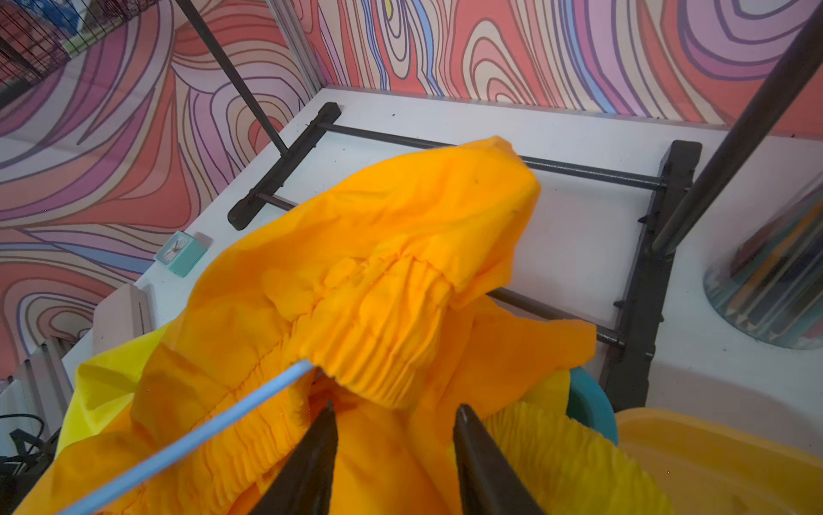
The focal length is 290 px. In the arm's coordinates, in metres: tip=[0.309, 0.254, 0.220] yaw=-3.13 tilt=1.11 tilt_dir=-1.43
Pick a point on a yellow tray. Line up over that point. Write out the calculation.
Yellow tray: at (721, 471)
Where the gripper would land: (455, 460)
Offset right in the image ≈ 0.187 m
Offset up in the image ≈ -0.006 m
Image right, in the arm's axes = (cos(yaw), sin(yaw)) = (cos(-3.13), sin(-3.13)) = (-1.000, -0.012)
Image up, in the arm's axes = (-sin(yaw), cos(yaw)) = (0.012, -1.000)
Move = offset right × image right + offset up × image up = 0.187 × (-1.000, -0.012) + (-0.006) × (0.012, -1.000) = (-0.187, 0.004) m
Goal = tip + move = (0.309, 0.254) + (-0.187, 0.004) = (0.122, 0.258) m
Distance to move = √((-0.187)² + 0.004²) = 0.187 m
Lined up before the move (within 0.02 m)? 0.187 ≥ 0.02, so no
